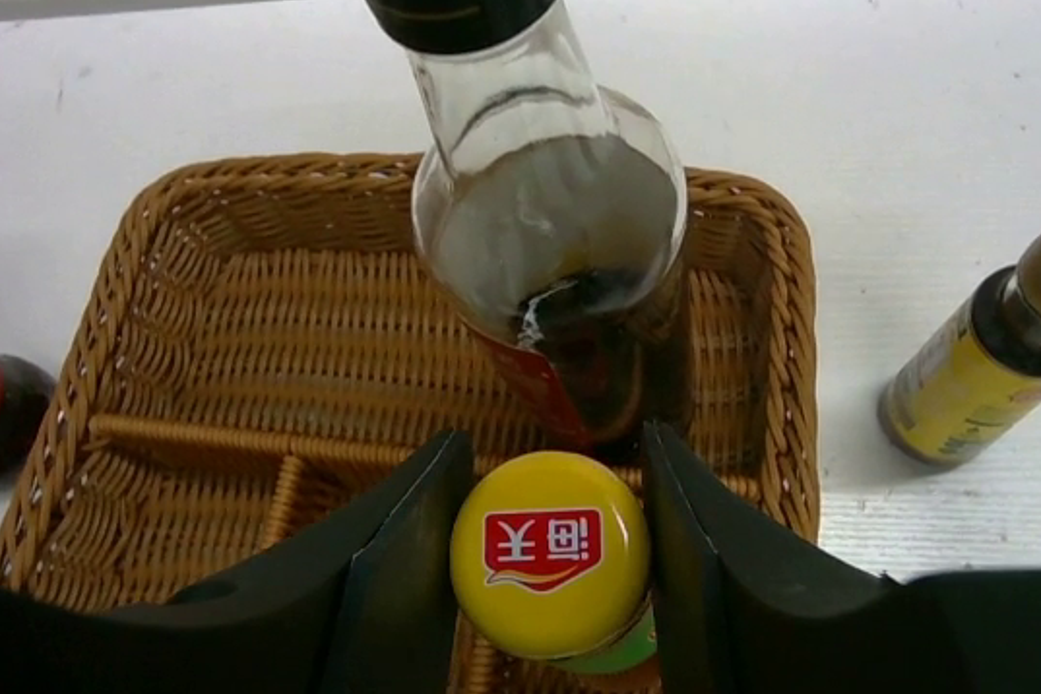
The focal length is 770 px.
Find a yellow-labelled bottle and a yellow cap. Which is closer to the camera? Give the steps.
Yellow-labelled bottle: pixel (1028, 328), depth ≈ 21.3 cm
Yellow cap: pixel (549, 555), depth ≈ 11.0 cm
Depths: 11.0 < 21.3
Closer: yellow cap
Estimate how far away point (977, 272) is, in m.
0.34
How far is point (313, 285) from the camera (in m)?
0.37
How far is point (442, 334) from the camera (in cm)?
35.3
